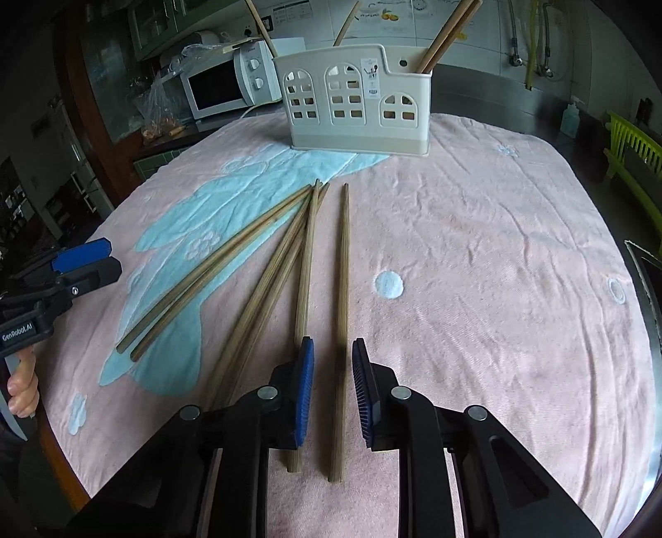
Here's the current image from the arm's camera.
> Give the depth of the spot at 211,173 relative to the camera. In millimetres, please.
332 millimeters
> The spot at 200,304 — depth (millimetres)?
177 millimeters
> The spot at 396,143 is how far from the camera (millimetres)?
275 millimeters
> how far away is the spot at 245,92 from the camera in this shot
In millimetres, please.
668 millimeters
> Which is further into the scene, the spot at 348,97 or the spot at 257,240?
the spot at 348,97
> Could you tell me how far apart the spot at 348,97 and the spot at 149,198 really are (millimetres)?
344 millimeters
